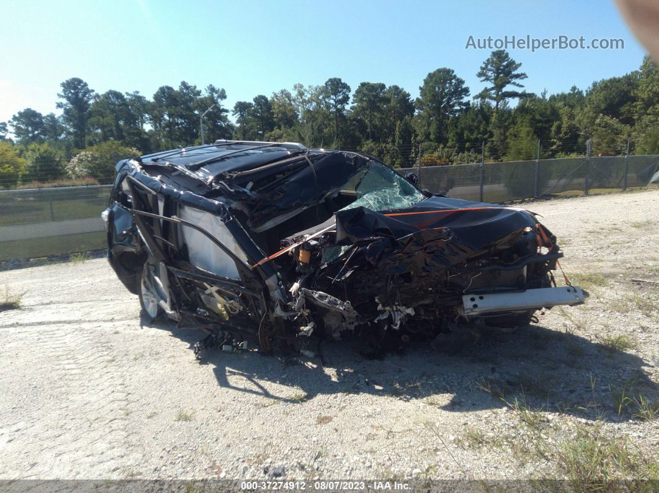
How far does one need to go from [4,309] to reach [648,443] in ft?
24.6

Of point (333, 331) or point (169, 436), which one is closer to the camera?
point (169, 436)

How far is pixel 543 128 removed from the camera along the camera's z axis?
4256 centimetres

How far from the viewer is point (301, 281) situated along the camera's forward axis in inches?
144

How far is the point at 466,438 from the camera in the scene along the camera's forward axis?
2818 millimetres

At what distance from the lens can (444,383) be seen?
3537 millimetres

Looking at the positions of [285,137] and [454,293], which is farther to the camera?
[285,137]

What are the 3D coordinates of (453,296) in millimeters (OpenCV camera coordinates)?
(1015, 405, 3592)

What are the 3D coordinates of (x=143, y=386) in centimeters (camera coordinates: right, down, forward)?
(-162, 121, 383)

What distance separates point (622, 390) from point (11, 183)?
16472mm

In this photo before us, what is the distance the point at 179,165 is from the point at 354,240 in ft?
7.50

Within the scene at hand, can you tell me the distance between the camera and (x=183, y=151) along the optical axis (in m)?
5.61

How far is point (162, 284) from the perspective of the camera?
4.85 meters

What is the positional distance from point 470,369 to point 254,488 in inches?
80.6

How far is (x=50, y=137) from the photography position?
7206 cm

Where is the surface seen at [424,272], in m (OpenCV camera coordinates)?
(0.74, 0.21, 3.47)

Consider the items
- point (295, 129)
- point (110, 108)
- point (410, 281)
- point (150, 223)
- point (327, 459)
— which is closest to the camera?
point (327, 459)

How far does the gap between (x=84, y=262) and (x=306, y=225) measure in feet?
25.3

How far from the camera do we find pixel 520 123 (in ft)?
134

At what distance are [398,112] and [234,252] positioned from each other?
54403 mm

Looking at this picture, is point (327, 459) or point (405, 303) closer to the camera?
point (327, 459)

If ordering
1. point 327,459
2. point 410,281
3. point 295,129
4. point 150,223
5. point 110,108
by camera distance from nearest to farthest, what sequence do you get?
point 327,459 → point 410,281 → point 150,223 → point 295,129 → point 110,108

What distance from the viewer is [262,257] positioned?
3.82 metres
